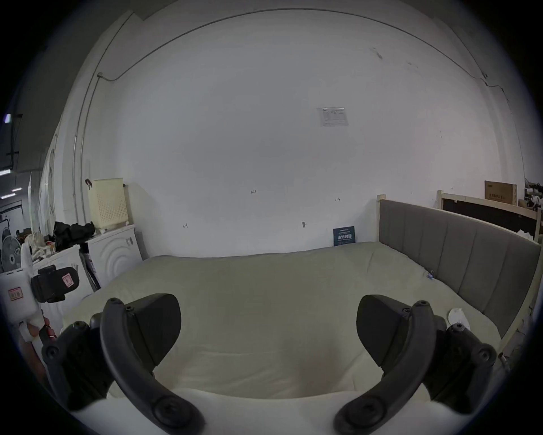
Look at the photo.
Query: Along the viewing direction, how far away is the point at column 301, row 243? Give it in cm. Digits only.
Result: 121.0
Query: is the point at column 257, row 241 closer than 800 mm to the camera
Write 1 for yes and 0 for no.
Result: 0
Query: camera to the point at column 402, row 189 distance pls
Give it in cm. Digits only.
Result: 105.9
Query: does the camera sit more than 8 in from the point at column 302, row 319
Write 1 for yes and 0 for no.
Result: 1
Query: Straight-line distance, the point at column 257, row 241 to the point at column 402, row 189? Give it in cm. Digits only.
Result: 131.0
